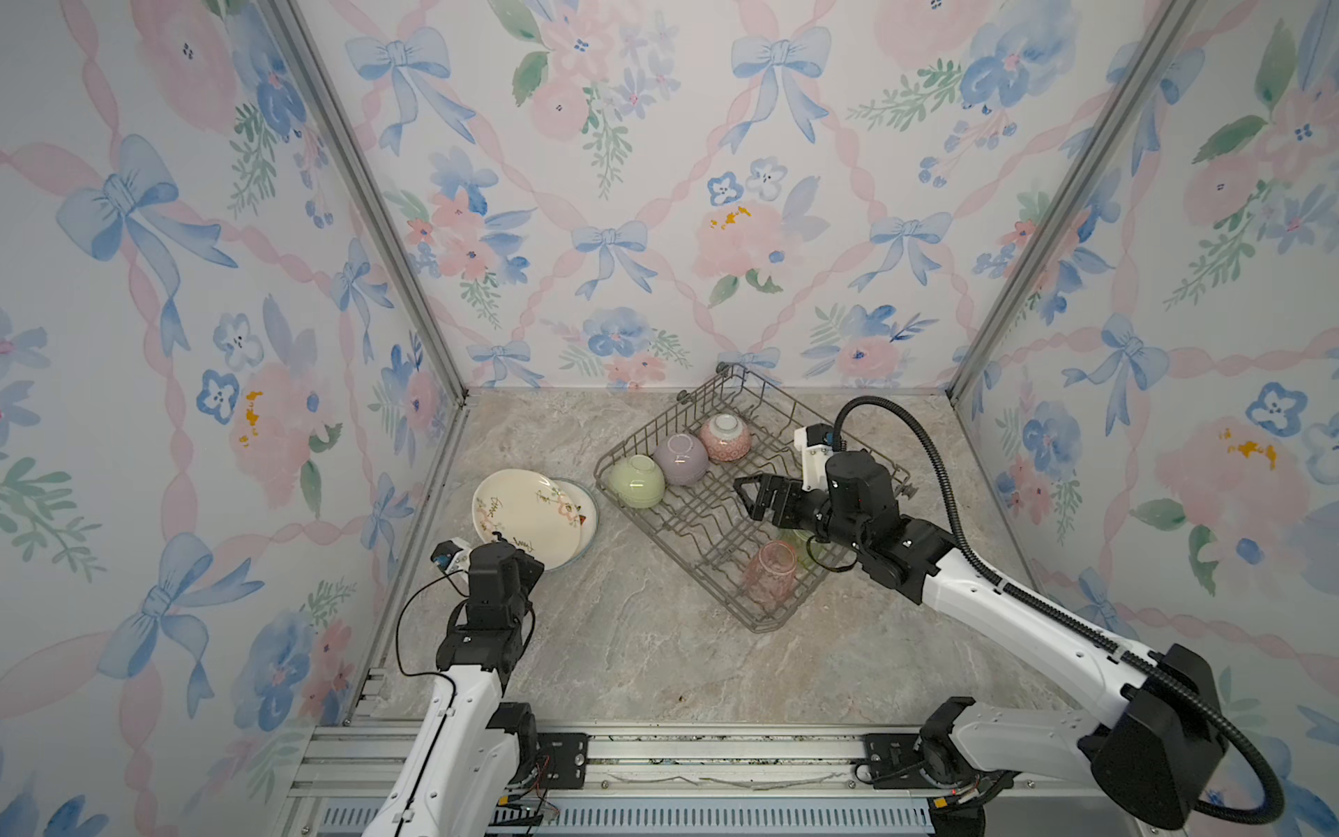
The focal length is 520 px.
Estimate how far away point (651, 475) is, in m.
0.98
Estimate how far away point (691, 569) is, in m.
0.88
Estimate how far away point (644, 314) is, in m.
1.10
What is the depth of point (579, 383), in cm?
125.1
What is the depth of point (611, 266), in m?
1.02
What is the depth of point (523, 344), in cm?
116.4
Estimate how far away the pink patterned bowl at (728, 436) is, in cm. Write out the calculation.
Edge pixels: (710, 418), (746, 454)
True size ≈ 10.6 cm
Apparent size = sqrt((746 - 710)^2 + (454 - 418)^2) = 51 px
Distance from the camera = focal length * true size / apparent size = 520 * 10.6 / 51 = 108.1 cm
